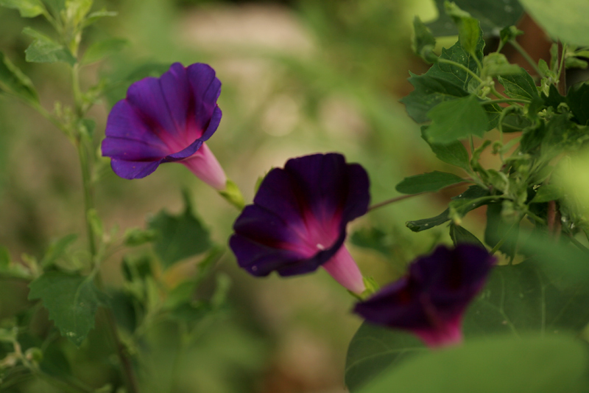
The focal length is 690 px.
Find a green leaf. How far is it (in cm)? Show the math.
Position in the image: (442, 82)
Endpoints: (408, 113), (484, 43)
Span in the image = √((484 − 408)² + (113 − 43)²) = 103 px
Physical span ≈ 4.2 cm
Depth = focal length × physical span ÷ span in the image = 690 × 4.2 ÷ 103 = 28.1 cm
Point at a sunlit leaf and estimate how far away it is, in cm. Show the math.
Position in the image: (68, 302)
Endpoints: (43, 273), (90, 329)
Span in the image = √((90 − 43)² + (329 − 273)²) = 73 px
Physical span ≈ 3.5 cm
Depth = focal length × physical span ÷ span in the image = 690 × 3.5 ÷ 73 = 33.1 cm
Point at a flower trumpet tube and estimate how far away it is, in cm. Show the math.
Position in the image: (432, 294)
Endpoints: (376, 324), (494, 257)
Span in the image = √((494 − 376)² + (324 − 257)²) = 136 px
Physical span ≈ 4.5 cm
Depth = focal length × physical span ÷ span in the image = 690 × 4.5 ÷ 136 = 22.8 cm
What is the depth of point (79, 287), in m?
0.337
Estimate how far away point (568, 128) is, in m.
0.266
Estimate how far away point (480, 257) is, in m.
0.224
